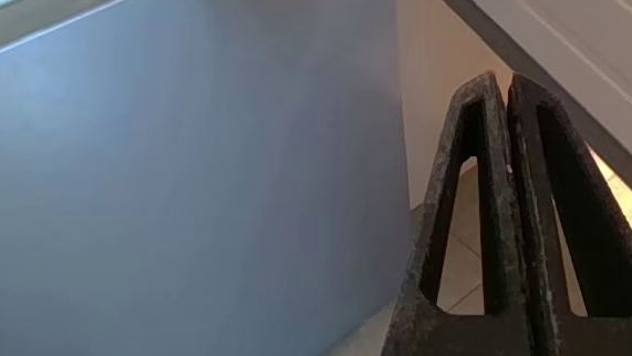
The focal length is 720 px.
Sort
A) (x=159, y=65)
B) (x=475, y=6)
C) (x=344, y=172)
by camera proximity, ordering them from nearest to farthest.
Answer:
1. (x=475, y=6)
2. (x=159, y=65)
3. (x=344, y=172)

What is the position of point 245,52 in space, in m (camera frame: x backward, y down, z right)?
(-0.803, -0.139, -0.075)

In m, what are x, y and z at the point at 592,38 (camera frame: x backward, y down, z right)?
(-0.398, -0.082, 0.161)

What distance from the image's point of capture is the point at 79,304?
0.875m

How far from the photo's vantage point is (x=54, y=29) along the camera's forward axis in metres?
0.665

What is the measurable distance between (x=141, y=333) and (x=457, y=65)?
1.843ft

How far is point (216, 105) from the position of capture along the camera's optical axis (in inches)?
32.37

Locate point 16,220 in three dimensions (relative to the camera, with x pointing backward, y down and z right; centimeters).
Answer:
(-75.7, 3.7, -28.3)

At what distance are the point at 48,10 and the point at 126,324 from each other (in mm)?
415

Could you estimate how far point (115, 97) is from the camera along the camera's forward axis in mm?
741

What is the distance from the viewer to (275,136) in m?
0.908

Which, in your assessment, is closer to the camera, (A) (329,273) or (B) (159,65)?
(B) (159,65)

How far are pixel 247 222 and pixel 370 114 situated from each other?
0.217 meters

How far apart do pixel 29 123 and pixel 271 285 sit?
1.537 feet

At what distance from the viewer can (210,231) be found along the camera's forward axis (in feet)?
3.065

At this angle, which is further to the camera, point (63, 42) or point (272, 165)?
point (272, 165)

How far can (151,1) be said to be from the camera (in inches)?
27.59

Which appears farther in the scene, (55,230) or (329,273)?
(329,273)

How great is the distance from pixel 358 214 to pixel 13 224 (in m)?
0.503

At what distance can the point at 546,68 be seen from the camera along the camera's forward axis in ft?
1.517

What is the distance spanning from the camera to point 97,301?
889mm

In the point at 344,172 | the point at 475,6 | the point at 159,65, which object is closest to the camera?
the point at 475,6

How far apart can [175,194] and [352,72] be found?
263 millimetres
